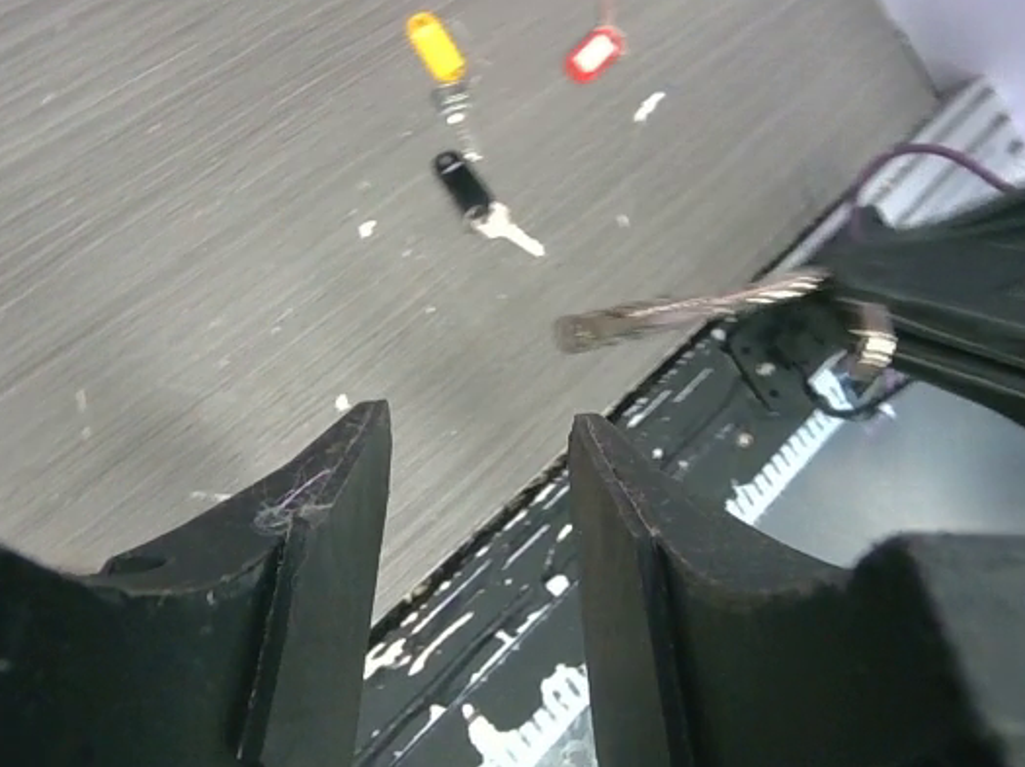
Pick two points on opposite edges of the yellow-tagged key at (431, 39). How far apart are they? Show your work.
Real size ~ 5.0 cm
Edge pixels: (415, 14), (456, 80)
Apparent size = sqrt((456 - 415)**2 + (80 - 14)**2) = 78 px
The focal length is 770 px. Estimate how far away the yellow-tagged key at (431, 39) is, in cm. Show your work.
Depth = focal length * real size / apparent size = 770 * 5.0 / 78 = 49.4 cm
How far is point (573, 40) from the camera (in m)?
0.541
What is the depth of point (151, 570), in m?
0.068
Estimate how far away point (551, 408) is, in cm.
50.5
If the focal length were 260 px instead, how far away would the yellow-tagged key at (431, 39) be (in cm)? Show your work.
Depth = focal length * real size / apparent size = 260 * 5.0 / 78 = 16.7 cm
